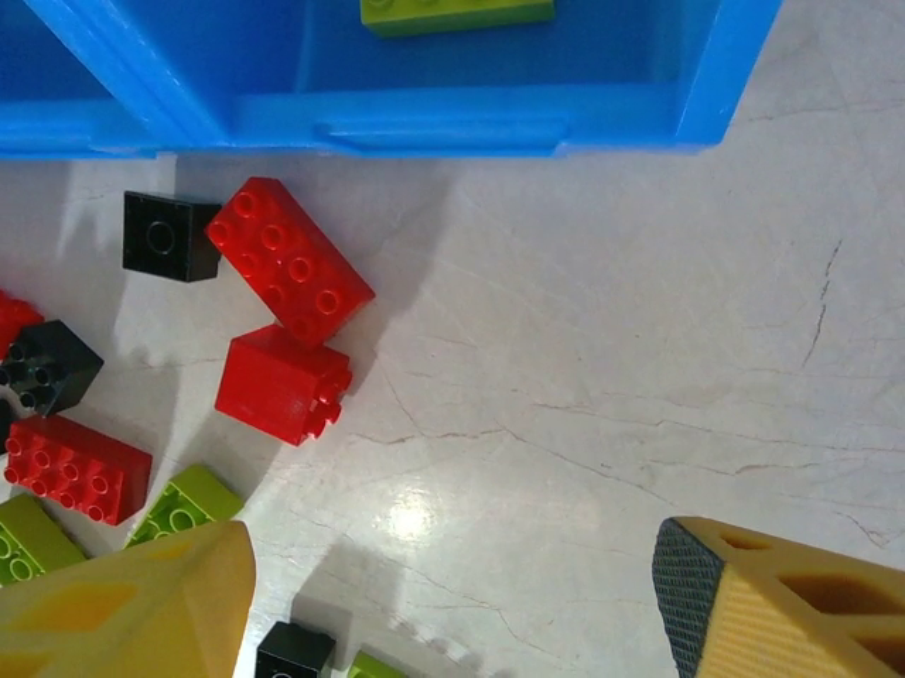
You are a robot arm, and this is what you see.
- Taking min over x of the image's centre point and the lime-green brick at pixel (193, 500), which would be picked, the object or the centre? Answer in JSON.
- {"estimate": "the object"}
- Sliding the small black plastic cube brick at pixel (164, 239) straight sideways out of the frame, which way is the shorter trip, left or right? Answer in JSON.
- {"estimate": "left"}
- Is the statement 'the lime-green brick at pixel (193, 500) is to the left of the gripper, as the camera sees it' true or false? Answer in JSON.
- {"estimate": "true"}
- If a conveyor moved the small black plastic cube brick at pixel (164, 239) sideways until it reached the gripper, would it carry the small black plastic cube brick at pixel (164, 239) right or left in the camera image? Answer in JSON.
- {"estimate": "right"}
